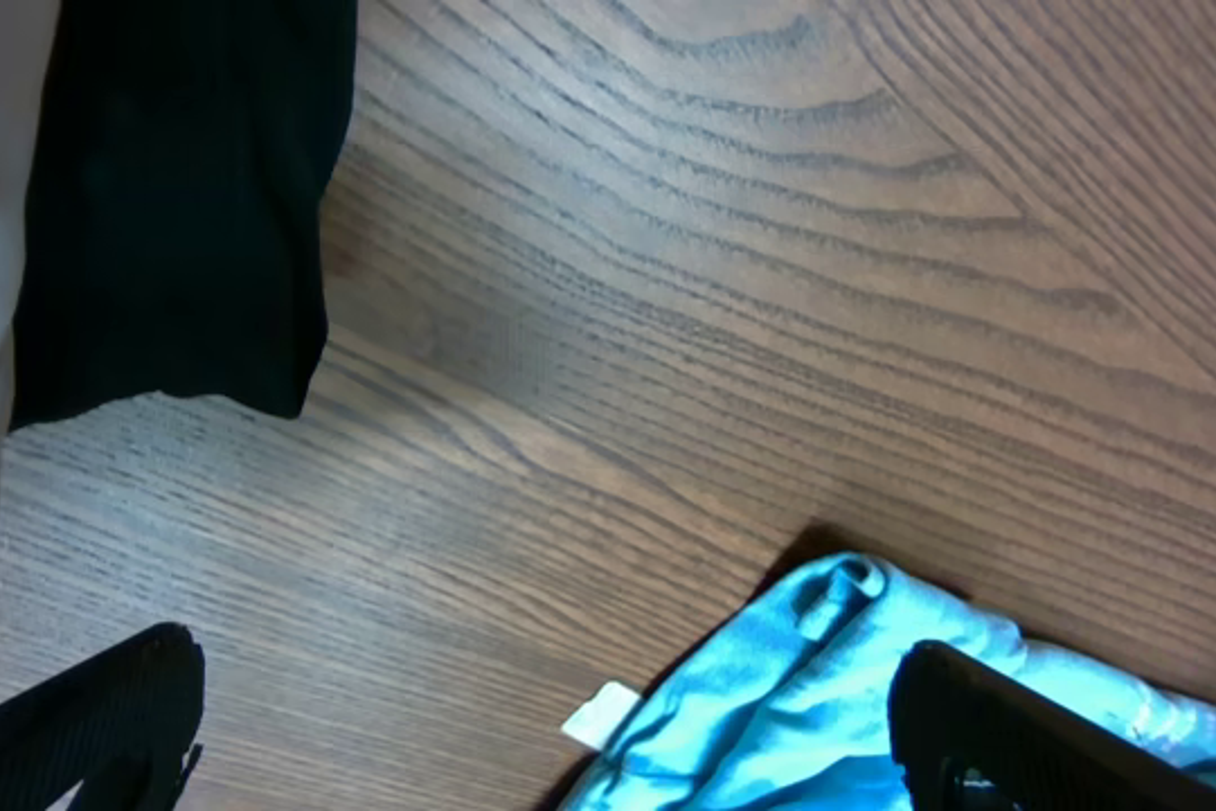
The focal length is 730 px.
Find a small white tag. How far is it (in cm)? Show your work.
Position in the image: (597, 719)
Edge pixels: (577, 740), (630, 688)
Apparent size = √((630 − 577)² + (740 − 688)²) = 74 px
True size ≈ 2.7 cm
Distance = focal length × true size ÷ apparent size = 730 × 2.7 ÷ 74 = 26.6 cm
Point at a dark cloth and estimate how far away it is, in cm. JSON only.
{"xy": [197, 86], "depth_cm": 10.2}
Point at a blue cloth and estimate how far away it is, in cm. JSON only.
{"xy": [757, 735], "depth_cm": 25.2}
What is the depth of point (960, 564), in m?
0.27
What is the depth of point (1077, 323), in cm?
23.4
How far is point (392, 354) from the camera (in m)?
0.19
